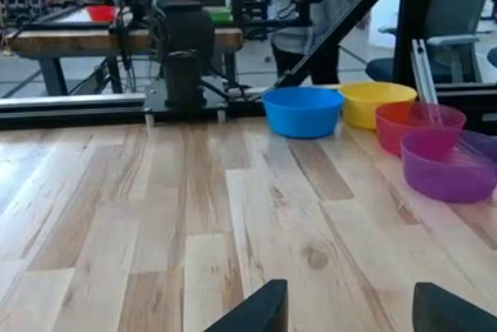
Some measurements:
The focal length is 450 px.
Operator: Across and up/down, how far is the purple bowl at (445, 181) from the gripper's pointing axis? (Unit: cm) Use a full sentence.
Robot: Go 12.4 centimeters right and 5.1 centimeters down.
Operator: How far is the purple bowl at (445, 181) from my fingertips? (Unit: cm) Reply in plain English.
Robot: Distance from the fingertips to the purple bowl at (445, 181): 37.8 centimeters.
